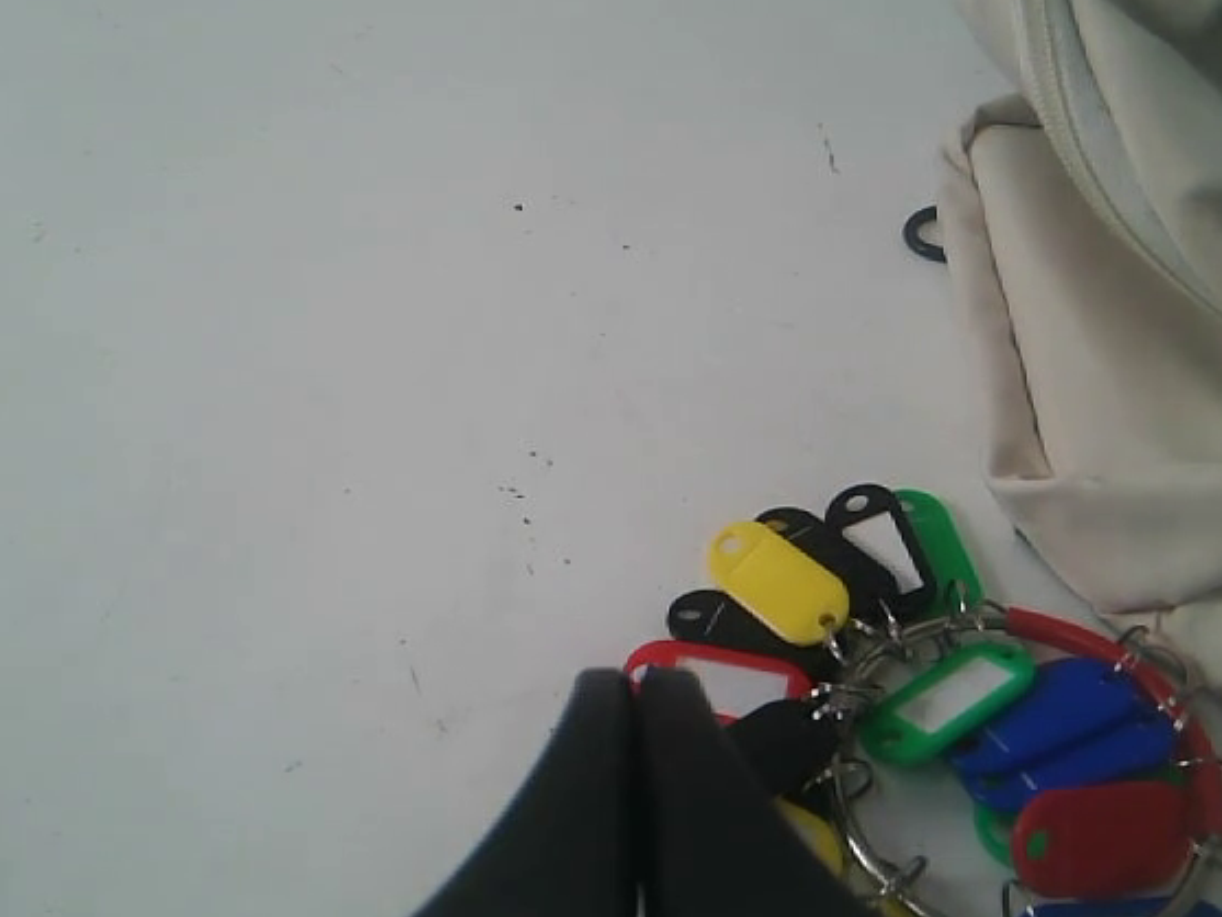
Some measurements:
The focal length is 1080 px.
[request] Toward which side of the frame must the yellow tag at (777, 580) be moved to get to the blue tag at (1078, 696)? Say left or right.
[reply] Right.
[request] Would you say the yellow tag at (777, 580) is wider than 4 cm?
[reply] No.
